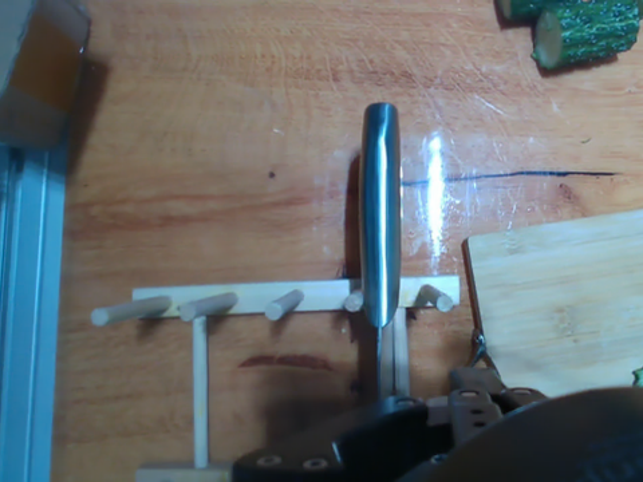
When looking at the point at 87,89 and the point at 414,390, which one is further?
the point at 87,89

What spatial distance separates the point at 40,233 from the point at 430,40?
11.69 inches

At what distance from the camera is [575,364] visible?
0.376 m

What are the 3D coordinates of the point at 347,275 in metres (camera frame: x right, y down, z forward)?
(0.018, 0.023, 0.410)

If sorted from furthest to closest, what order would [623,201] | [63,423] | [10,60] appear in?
[63,423]
[623,201]
[10,60]

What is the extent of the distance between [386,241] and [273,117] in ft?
0.487

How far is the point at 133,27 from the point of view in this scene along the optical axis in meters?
0.431

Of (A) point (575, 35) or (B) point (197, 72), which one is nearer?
(A) point (575, 35)

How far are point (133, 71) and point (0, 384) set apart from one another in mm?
231

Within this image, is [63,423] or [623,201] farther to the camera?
[63,423]

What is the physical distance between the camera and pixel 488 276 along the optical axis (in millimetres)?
384

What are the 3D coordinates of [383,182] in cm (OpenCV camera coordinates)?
(3.2, -3.0, 31.3)

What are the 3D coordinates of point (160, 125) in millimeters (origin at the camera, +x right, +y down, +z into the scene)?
(-110, -79, 427)

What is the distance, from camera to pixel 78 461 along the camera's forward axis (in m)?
0.421

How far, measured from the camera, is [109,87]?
0.431 meters

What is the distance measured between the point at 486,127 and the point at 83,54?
27.9 centimetres

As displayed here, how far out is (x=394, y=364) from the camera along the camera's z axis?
396 mm

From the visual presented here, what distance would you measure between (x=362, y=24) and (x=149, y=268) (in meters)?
0.221

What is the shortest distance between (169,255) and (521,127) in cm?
25.5

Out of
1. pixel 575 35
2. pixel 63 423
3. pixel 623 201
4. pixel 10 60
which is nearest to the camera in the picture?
pixel 10 60

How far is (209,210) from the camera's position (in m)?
0.421

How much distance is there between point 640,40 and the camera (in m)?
0.400

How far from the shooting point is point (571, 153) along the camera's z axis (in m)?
0.401
